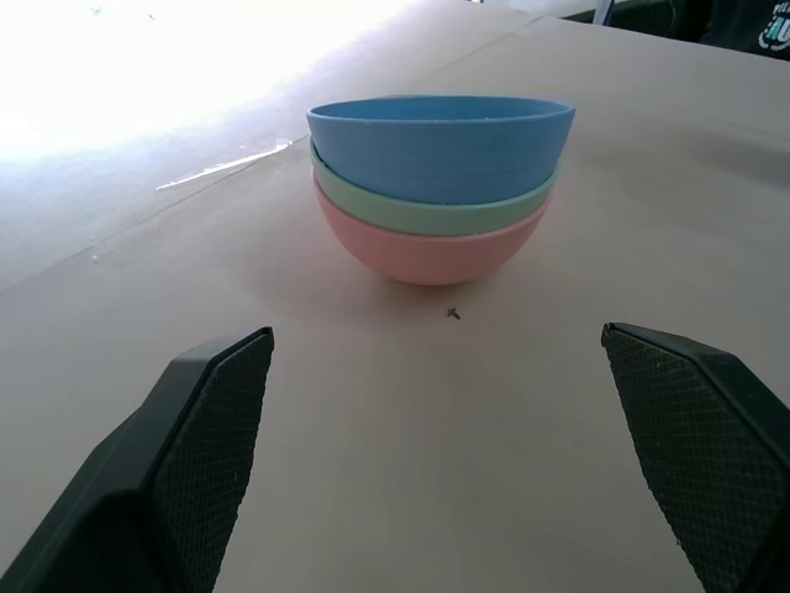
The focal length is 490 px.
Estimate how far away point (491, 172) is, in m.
0.198
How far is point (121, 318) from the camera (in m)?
0.252
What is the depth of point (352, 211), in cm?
22.8
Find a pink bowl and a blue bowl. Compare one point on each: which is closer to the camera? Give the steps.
Pink bowl: pixel (407, 258), depth ≈ 23.1 cm
Blue bowl: pixel (428, 148), depth ≈ 19.0 cm
Depths: 19.0 < 23.1
Closer to the camera: blue bowl
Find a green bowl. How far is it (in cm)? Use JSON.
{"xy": [388, 213], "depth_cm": 21.5}
